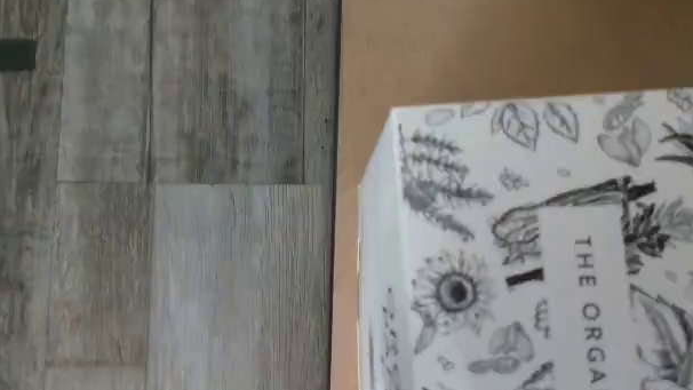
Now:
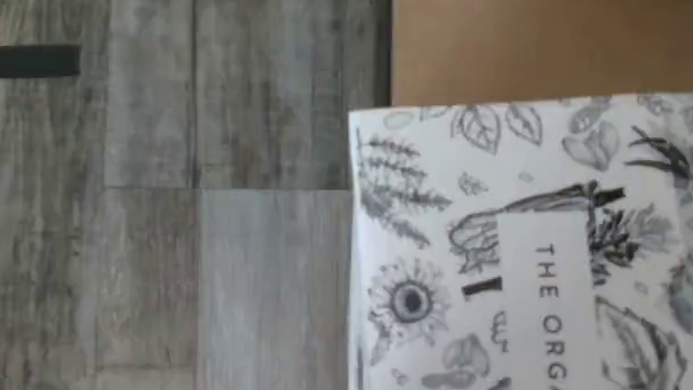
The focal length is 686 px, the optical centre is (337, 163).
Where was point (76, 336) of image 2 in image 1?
[26, 331]
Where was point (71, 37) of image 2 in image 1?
[28, 31]
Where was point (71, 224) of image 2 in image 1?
[24, 219]
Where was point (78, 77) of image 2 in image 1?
[34, 71]
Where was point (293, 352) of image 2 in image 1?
[246, 350]
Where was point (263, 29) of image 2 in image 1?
[221, 22]
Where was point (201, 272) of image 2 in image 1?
[155, 268]
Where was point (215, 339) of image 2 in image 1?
[167, 335]
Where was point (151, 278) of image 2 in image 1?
[104, 273]
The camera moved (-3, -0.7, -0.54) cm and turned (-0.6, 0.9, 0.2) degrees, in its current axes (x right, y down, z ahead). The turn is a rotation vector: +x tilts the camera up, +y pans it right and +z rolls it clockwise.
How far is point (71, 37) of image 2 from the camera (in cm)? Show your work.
Match in image 1: (28, 31)
Lens distortion: small
With the camera's turn undone = (28, 31) rotated by (0.6, -0.9, -0.2) degrees = (14, 24)
Shift in x = 14 - 71 = -57 px
Pixels from centre = 14 - 337 = -323 px
Depth = (focal length × move right - pixels from centre × move ahead) / shift = (686 × (-3) - (-323) × (-0.54)) / (-57) = (-2058 - 174.42) / (-57) = -2232.42 / (-57) = 39.2 cm
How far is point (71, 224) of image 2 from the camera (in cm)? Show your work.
Match in image 1: (24, 219)
Lens distortion: small
With the camera's turn undone = (24, 219) rotated by (0.6, -0.9, -0.2) degrees = (11, 213)
Shift in x = 11 - 71 = -60 px
Pixels from centre = 11 - 337 = -326 px
Depth = (focal length × move right - pixels from centre × move ahead) / shift = (686 × (-3) - (-326) × (-0.54)) / (-60) = (-2058 - 176.04) / (-60) = -2234.04 / (-60) = 37.2 cm
